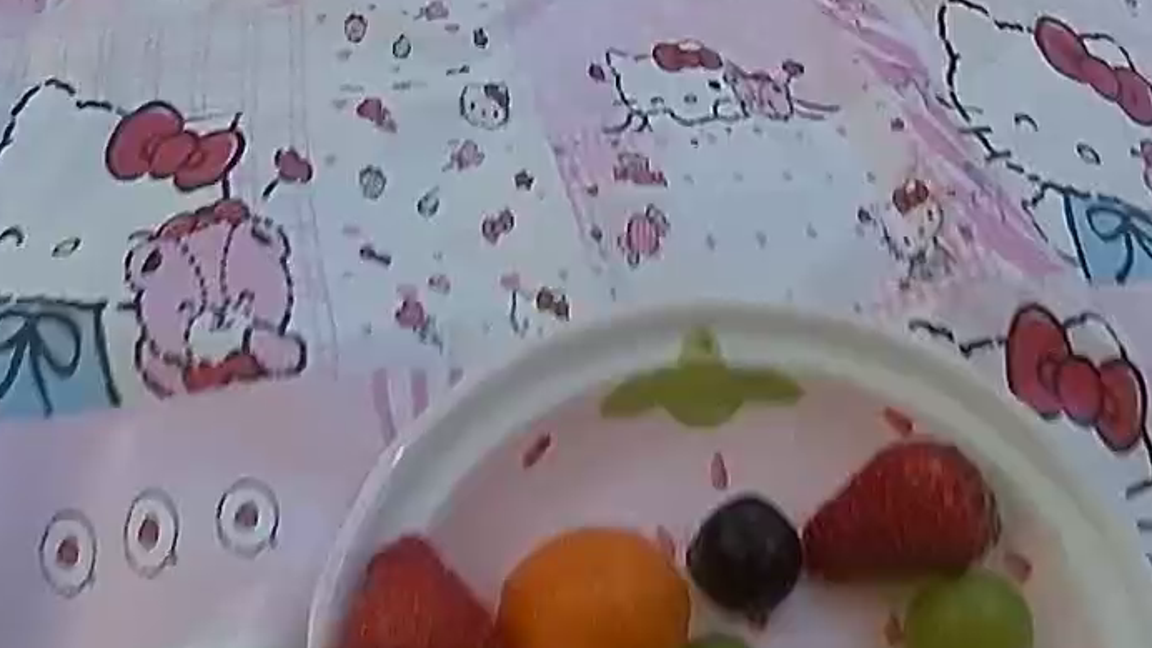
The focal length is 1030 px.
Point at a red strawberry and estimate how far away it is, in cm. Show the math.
Location: (413, 632)
Opposite edges: (335, 645), (482, 602)
Apparent size = √((482 − 335)² + (645 − 602)²) = 153 px
Real size ≈ 3.0 cm
Depth = focal length × real size ÷ apparent size = 1030 × 3.0 ÷ 153 = 20.2 cm
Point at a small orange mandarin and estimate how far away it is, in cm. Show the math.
Location: (596, 623)
Opposite edges: (500, 632), (690, 632)
Apparent size = 690 − 500 = 190 px
Real size ≈ 3.8 cm
Depth = focal length × real size ÷ apparent size = 1030 × 3.8 ÷ 190 = 20.6 cm
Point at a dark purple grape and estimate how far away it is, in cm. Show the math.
Location: (746, 557)
Opposite edges: (706, 517), (786, 597)
Apparent size = √((786 − 706)² + (597 − 517)²) = 113 px
Real size ≈ 2.7 cm
Depth = focal length × real size ÷ apparent size = 1030 × 2.7 ÷ 113 = 24.6 cm
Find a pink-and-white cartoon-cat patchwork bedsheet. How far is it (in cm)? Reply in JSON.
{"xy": [446, 82], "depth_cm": 30.4}
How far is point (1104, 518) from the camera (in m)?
0.240
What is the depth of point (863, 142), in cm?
30.8
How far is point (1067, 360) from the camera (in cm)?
26.9
